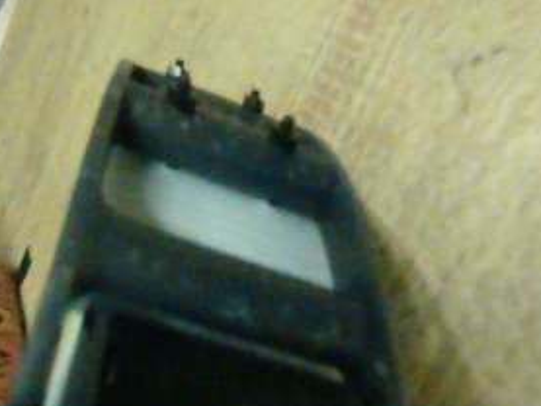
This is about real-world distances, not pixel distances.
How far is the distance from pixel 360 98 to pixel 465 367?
0.051 metres

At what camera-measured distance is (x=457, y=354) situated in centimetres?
9.5

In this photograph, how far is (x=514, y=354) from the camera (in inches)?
3.52

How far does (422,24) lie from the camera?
4.42 inches

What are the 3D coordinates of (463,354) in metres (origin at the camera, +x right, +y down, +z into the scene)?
(0.026, 0.021, 0.095)

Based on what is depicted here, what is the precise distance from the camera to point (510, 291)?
92 millimetres

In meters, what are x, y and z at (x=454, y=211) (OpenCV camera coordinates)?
(0.027, 0.002, 0.100)

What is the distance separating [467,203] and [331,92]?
39mm

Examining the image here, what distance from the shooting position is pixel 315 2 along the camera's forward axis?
13.7 centimetres

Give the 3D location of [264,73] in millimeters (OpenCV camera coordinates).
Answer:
(-2, -31, 146)

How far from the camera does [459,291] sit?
0.318 feet

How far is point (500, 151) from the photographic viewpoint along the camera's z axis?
0.097 meters

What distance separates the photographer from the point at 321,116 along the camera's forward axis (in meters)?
0.127

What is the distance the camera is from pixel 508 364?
3.53 inches
